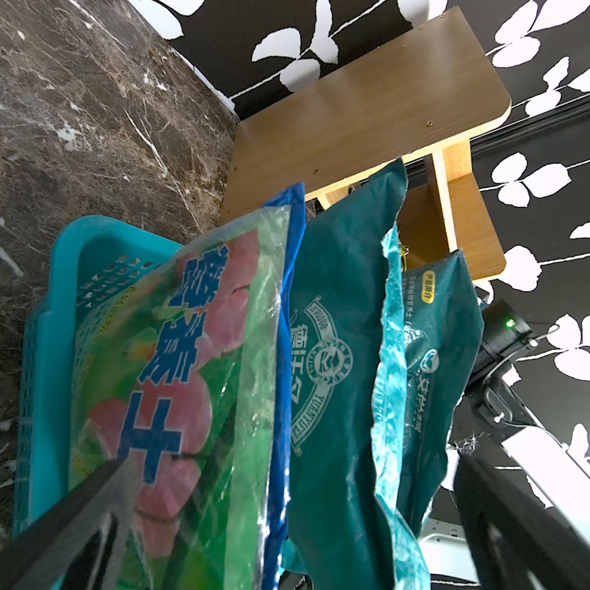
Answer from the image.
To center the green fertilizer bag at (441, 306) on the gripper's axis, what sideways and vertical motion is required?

In the gripper frame, pointing the fingers straight at the green fertilizer bag at (441, 306) calls for a shift of 10.8 cm right and 3.5 cm down.

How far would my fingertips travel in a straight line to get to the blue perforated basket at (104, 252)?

The blue perforated basket is located 18.8 cm from the end effector's fingertips.

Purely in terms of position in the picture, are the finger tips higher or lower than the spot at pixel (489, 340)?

In the picture, the finger tips appear lower than the spot at pixel (489, 340).

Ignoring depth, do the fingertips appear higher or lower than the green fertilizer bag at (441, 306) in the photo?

In the photo, the fingertips appear lower than the green fertilizer bag at (441, 306).

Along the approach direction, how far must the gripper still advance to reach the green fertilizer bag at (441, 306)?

For the fingertips to be even with the green fertilizer bag at (441, 306), the arm must advance 15.1 cm.

